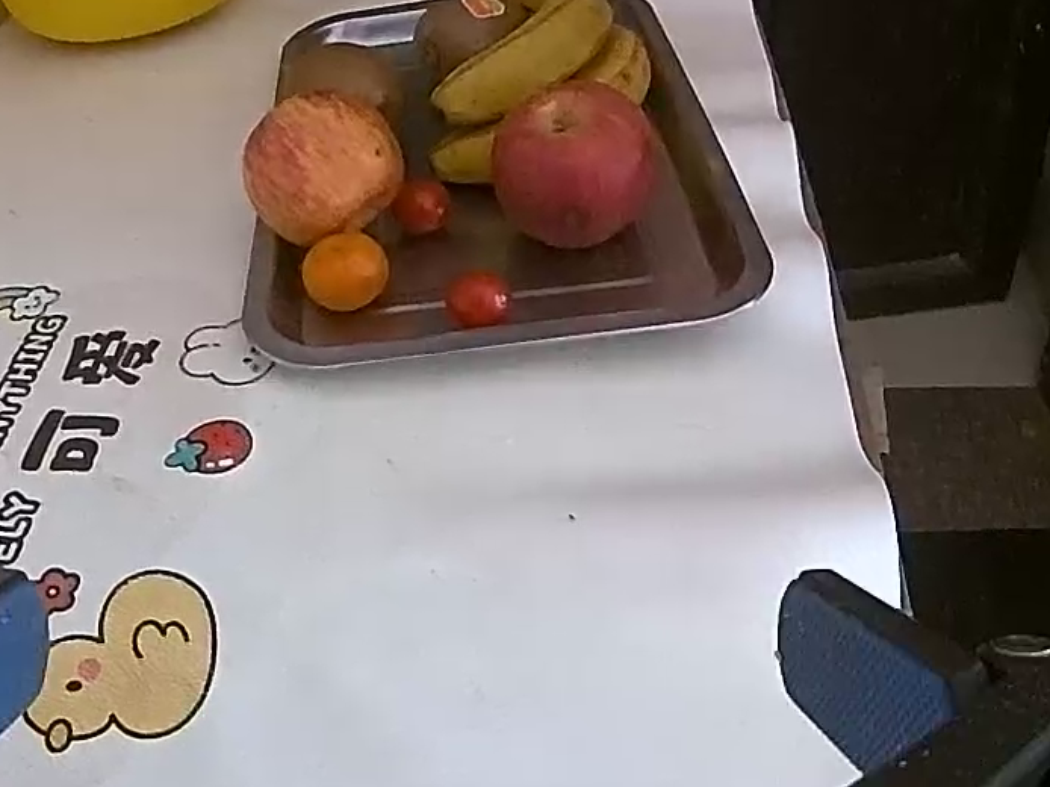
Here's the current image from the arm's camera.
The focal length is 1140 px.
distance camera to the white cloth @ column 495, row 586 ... 33.5 centimeters
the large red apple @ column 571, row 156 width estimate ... 6.4 centimeters
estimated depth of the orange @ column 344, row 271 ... 43.5 centimeters
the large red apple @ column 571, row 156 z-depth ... 42.8 centimeters
